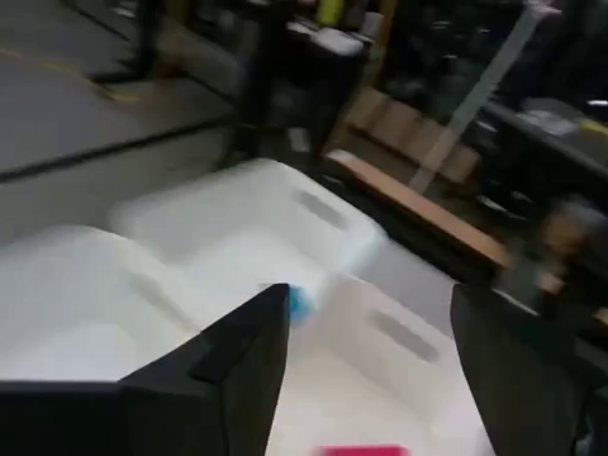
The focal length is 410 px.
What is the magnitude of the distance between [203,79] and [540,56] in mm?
2755

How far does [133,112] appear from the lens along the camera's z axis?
241.9cm

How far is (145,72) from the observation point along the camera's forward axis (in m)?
2.915

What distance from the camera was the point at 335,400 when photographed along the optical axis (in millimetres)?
320

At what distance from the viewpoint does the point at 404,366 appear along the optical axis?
1.072ft

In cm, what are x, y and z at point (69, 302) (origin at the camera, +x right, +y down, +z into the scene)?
(-16.0, 5.1, 28.5)

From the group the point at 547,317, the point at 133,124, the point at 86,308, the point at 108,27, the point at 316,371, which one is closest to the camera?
the point at 86,308

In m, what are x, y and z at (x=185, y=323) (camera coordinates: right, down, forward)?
(-0.078, 0.063, 0.273)

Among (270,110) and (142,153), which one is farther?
(142,153)

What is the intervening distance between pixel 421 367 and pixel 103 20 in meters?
4.047

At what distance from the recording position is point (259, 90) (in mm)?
1796

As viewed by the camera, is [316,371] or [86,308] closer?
[86,308]

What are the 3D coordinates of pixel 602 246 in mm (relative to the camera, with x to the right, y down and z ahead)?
(322, 20, 425)

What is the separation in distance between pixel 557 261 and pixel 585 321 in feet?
0.354

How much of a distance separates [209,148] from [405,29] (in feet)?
5.183

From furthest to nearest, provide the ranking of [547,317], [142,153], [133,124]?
[133,124] > [142,153] > [547,317]

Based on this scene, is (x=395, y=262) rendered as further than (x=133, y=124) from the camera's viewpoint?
No

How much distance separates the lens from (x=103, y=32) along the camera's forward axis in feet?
10.741

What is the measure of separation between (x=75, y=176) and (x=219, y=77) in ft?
5.963

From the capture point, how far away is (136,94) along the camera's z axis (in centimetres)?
260.8

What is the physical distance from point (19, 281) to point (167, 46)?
11.754ft

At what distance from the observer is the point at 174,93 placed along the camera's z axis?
2810mm

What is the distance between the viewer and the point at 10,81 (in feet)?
7.361
